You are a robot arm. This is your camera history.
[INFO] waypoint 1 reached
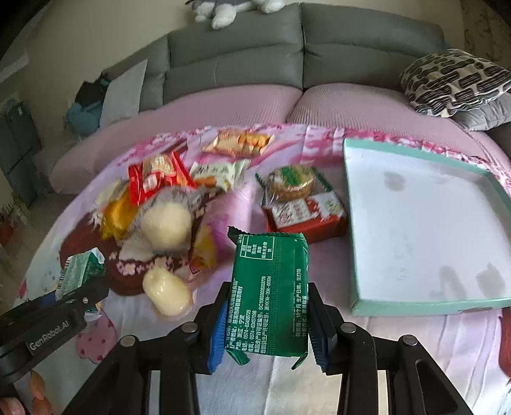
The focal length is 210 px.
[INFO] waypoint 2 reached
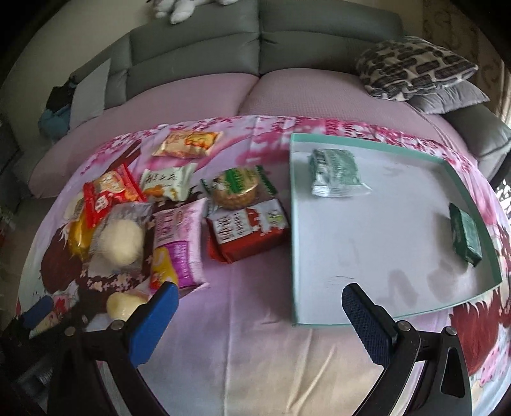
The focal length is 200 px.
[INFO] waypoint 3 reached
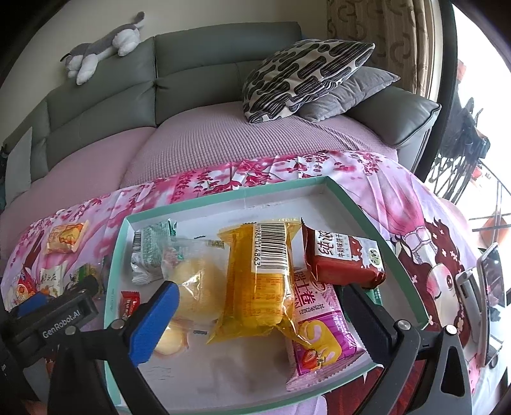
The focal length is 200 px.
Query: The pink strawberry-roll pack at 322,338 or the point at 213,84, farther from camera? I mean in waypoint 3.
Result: The point at 213,84
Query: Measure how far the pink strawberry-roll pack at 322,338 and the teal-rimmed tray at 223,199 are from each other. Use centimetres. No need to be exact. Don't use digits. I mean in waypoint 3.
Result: Twenty centimetres
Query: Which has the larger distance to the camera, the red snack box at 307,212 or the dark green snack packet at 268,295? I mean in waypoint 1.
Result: The red snack box
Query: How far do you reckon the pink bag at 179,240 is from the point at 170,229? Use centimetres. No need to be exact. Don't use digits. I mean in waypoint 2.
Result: Two centimetres
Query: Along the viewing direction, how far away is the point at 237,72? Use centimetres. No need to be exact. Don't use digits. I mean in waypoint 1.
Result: Eighty-eight centimetres
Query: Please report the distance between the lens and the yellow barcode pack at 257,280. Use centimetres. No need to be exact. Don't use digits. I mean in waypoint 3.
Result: Twelve centimetres
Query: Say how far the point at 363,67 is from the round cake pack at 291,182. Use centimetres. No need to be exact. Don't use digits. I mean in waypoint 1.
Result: Eighty-seven centimetres
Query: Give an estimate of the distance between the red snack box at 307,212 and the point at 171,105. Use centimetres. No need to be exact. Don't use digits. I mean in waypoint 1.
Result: Ninety-three centimetres
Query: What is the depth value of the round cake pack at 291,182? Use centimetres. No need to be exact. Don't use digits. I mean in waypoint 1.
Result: Twenty-three centimetres
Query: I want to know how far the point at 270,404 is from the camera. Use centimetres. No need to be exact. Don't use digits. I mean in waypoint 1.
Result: Nine centimetres
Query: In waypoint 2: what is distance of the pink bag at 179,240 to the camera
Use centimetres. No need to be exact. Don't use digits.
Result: Sixteen centimetres
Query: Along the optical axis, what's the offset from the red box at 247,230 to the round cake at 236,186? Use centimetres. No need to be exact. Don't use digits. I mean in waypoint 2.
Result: Four centimetres
